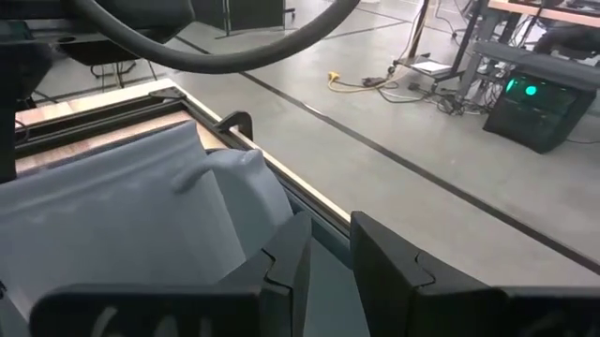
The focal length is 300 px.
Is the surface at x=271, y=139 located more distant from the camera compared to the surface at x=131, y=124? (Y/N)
Y

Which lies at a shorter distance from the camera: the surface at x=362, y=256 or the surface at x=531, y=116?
the surface at x=362, y=256

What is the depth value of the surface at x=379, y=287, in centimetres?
7.7 cm

